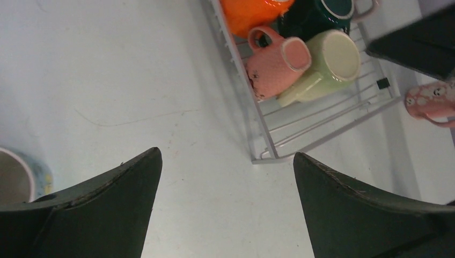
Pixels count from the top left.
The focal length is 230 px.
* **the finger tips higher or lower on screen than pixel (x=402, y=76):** lower
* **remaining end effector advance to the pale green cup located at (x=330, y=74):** 17 cm
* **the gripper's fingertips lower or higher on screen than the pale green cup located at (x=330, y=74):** lower
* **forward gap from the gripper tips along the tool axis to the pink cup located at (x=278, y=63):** 16 cm
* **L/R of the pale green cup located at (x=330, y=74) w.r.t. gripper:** right
